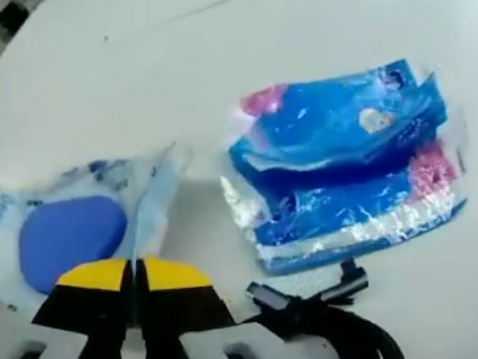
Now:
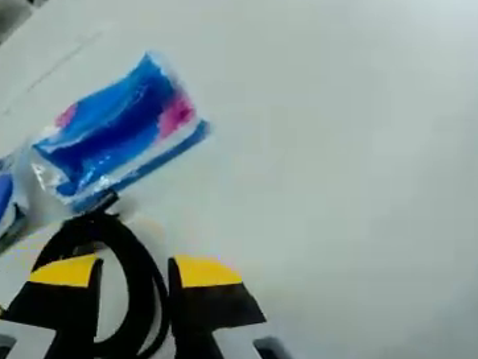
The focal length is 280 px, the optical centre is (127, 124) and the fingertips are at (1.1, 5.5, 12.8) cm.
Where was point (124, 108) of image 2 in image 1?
[387, 143]
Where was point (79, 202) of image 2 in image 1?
[286, 263]
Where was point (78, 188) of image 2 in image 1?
[284, 236]
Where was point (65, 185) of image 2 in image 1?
[266, 227]
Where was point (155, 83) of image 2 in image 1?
[431, 123]
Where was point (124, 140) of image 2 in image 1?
[358, 182]
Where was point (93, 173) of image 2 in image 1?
[310, 219]
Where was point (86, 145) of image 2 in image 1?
[313, 175]
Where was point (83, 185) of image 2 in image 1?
[293, 234]
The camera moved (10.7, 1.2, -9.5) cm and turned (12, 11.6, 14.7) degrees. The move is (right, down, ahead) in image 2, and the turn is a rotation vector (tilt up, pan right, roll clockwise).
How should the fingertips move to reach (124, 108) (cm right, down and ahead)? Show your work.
In image 1: (387, 143)
Lens distortion: too large to triangulate
Estimated depth ≈ 20.8 cm
Right of the camera = (x − centre x) × depth / focal length = (124 − 127) × 20.8 / 280 = -0.2 cm
Down from the camera = (y − centre y) × depth / focal length = (108 − 124) × 20.8 / 280 = -1.2 cm
From the fingertips = (right, down, depth) − fingertips = (-0.2, -1.2, 20.8) − (1.1, 5.5, 12.8) = (-1.3, -6.7, 8.0) cm
Between the fingers? no
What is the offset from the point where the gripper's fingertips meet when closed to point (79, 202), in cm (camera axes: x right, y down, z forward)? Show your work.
In image 1: (286, 263)
Lens distortion: too large to triangulate
Estimated depth ≈ 20.4 cm
Right of the camera ≈ -3.6 cm
Down from the camera ≈ 5.9 cm
From the fingertips = (right, down, depth) − fingertips = (-3.6, 5.9, 20.4) − (1.1, 5.5, 12.8) = (-4.7, 0.4, 7.6) cm
Between the fingers? no
